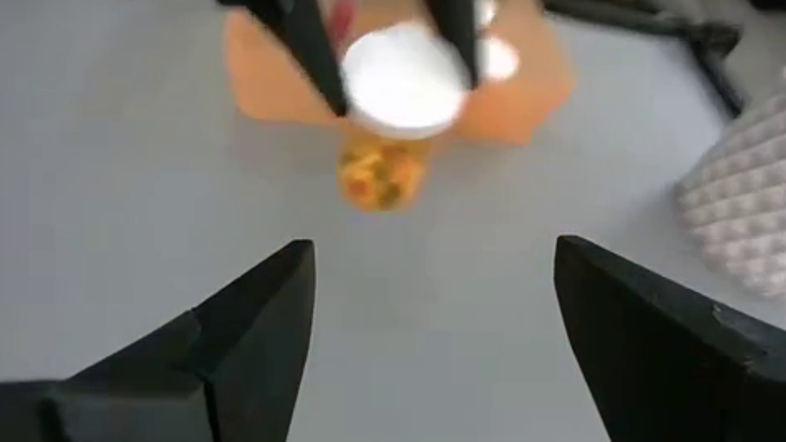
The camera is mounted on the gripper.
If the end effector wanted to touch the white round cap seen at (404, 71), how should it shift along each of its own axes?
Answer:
0.8 centimeters to the left / 2.4 centimeters up / 8.7 centimeters forward
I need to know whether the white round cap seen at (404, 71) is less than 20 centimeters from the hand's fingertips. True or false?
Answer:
true
